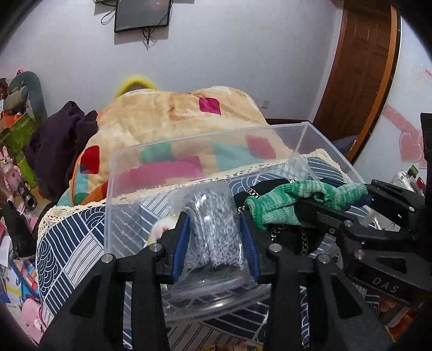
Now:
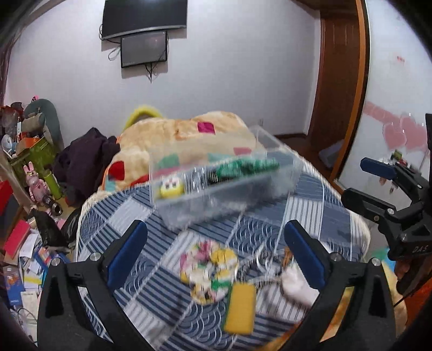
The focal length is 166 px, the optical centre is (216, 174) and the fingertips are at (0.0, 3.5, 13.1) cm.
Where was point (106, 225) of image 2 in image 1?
[61, 275]
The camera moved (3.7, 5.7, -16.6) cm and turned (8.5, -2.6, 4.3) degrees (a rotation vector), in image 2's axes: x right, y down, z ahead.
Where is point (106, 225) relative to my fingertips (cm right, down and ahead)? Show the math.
In image 1: (61, 275)
Lens distortion: too large to triangulate
Estimated depth ≈ 26.1 cm
Right of the camera ≈ -21.4 cm
Down from the camera ≈ 9.8 cm
Offset = (right, down, depth) − fingertips = (-21.4, 9.8, 26.1) − (0.0, 3.5, 13.1) = (-21.4, 6.3, 13.0) cm
Between the fingers? no
